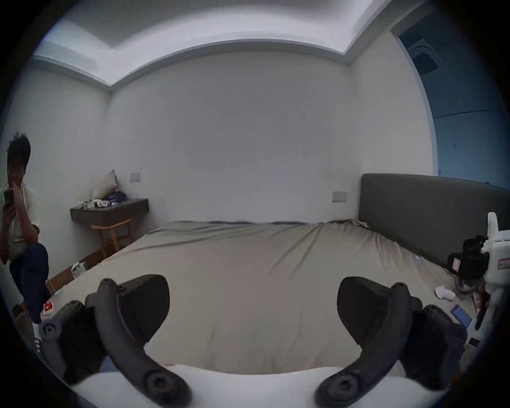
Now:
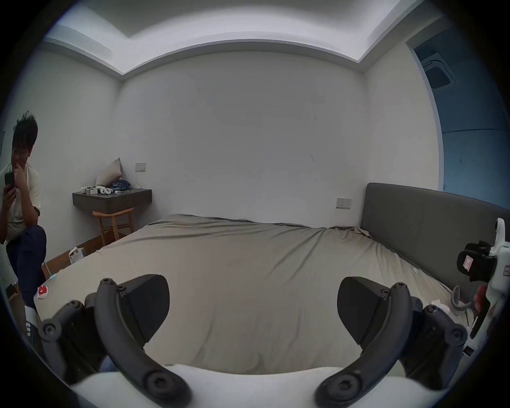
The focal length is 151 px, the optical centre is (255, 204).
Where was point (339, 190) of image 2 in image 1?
[334, 184]
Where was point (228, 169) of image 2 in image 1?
[222, 172]
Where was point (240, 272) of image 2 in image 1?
[240, 274]
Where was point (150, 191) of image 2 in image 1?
[146, 200]
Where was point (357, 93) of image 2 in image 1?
[344, 86]
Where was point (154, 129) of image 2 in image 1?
[145, 138]
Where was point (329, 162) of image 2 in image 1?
[322, 157]
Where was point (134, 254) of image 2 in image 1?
[134, 264]
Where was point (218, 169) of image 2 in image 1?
[211, 173]
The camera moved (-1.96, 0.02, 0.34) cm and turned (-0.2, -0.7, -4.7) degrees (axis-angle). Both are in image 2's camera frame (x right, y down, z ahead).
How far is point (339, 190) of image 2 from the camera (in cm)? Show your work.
Match in image 1: (334, 184)
Lens distortion: too large to triangulate
Depth ≈ 132.4 cm
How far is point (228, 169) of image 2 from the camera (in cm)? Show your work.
Match in image 1: (222, 172)
Lens distortion: small
With the camera's turn undone = (222, 172) rotated by (0.2, 0.7, 4.7) degrees = (227, 169)
Disparity in x = 227 − 228 = -1 px, too small to triangulate
Depth ≈ 133.1 cm
